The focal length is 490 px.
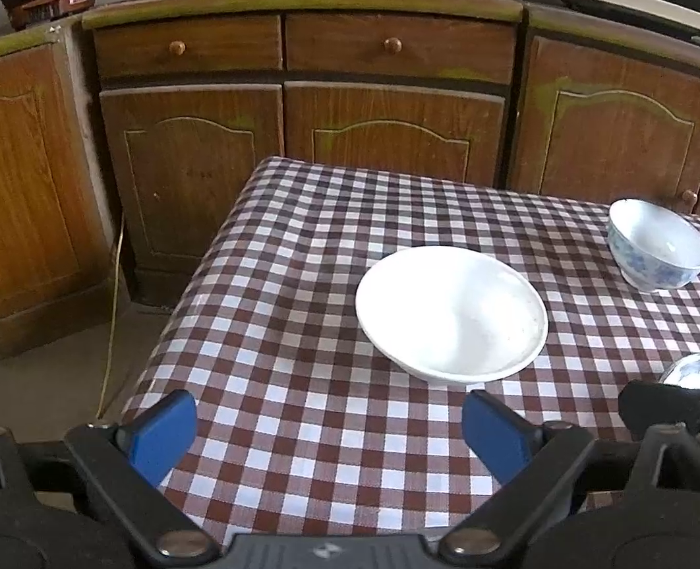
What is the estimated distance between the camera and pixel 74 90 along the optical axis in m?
0.768

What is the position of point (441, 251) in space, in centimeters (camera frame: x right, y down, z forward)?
(8.0, -2.9, 42.6)

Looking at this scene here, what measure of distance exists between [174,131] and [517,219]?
24.06 inches

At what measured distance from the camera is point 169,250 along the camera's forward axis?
995 millimetres

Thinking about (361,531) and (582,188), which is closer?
(361,531)

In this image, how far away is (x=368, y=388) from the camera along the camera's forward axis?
374 mm

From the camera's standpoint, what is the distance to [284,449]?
0.323 m

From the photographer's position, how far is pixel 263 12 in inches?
27.11

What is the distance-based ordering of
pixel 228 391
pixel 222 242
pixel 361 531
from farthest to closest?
pixel 222 242 > pixel 228 391 > pixel 361 531

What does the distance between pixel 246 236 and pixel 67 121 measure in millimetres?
557

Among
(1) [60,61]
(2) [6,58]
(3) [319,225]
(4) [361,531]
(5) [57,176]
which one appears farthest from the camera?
(5) [57,176]

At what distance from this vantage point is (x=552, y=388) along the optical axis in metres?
0.375

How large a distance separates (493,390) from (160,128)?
744 millimetres

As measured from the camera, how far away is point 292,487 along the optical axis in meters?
0.301

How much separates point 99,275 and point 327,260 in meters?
0.717

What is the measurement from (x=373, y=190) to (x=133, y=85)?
1.681ft

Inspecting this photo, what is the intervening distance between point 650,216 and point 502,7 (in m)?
0.381

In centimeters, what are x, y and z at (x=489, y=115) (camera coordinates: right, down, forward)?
(22.7, -27.2, 74.2)

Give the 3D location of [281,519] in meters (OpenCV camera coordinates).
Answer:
(-0.041, 0.147, 0.280)

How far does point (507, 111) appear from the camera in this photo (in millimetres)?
741

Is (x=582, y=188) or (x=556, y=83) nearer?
(x=556, y=83)

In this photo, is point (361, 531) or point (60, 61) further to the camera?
point (60, 61)

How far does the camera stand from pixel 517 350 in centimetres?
36.1
